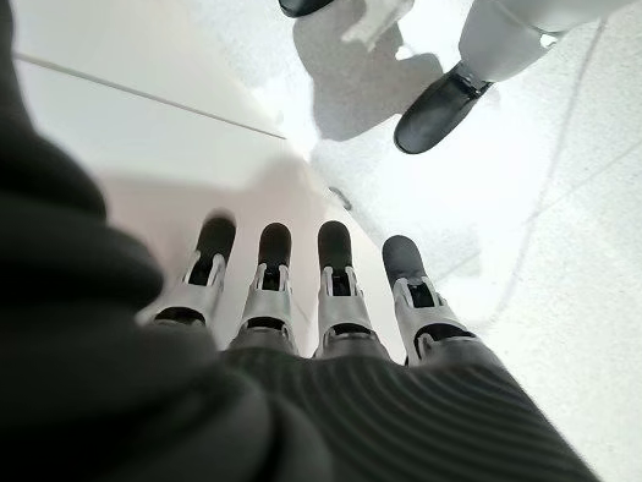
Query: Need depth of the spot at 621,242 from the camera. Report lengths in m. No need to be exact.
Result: The depth is 0.52 m.
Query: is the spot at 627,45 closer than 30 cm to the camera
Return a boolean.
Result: False
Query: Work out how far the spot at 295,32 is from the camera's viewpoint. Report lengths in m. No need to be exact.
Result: The depth is 0.52 m.
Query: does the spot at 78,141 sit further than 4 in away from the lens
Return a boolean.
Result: True
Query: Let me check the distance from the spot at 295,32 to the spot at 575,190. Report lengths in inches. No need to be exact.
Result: About 17 in.
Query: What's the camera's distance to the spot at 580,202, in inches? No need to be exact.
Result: Around 20 in.
